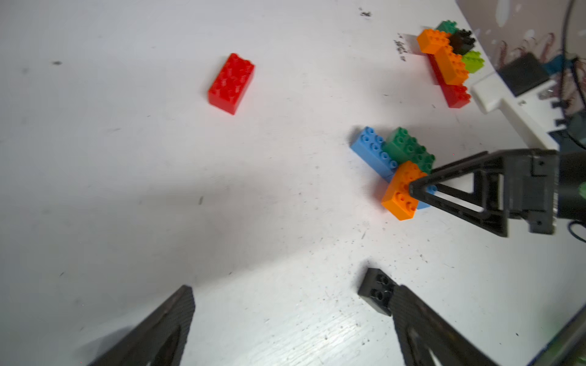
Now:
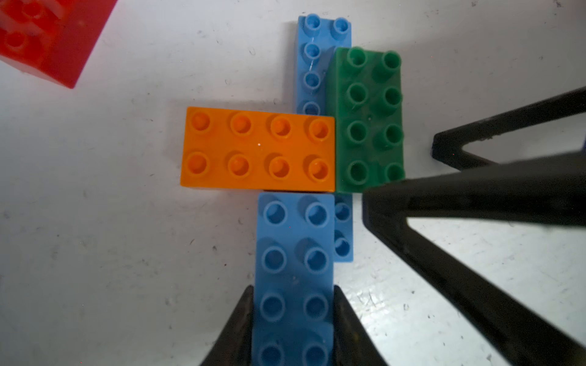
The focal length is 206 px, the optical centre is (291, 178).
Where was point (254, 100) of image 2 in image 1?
[313, 130]
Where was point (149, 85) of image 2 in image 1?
[267, 118]
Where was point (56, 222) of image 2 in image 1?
[228, 174]
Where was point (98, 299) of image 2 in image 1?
[249, 212]
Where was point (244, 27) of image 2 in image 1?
[307, 99]
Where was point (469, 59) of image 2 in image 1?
[400, 125]
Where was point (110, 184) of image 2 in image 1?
[252, 159]
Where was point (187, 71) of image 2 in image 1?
[284, 114]
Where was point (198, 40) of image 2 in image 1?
[287, 102]
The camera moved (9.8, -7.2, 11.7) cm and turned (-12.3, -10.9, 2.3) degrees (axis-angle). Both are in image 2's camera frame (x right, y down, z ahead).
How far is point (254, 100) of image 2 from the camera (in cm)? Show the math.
In image 1: (313, 130)
Lens distortion: small
Without the rotation = (313, 130) rotated by (12.3, 10.9, -2.3) degrees = (354, 75)
Shift in x = 354 − 254 = 100 px
Pixels from centre = 354 − 291 = 63 px
Depth = (focal length × move right − pixels from centre × move ahead) ÷ shift = (206 × 9.8 − 63 × 11.7) ÷ 100 = (2018.8 − 737.1) ÷ 100 = 1281.7 ÷ 100 = 12.8 cm
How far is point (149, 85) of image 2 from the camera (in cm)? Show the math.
In image 1: (267, 118)
Lens distortion: small
Without the rotation = (267, 118) rotated by (12.3, 10.9, -2.3) degrees = (303, 67)
Shift in x = 303 − 149 = 154 px
Pixels from centre = 303 − 291 = 12 px
Depth = (focal length × move right − pixels from centre × move ahead) ÷ shift = (206 × 9.8 − 12 × 11.7) ÷ 154 = (2018.8 − 140.4) ÷ 154 = 1878.4 ÷ 154 = 12.2 cm
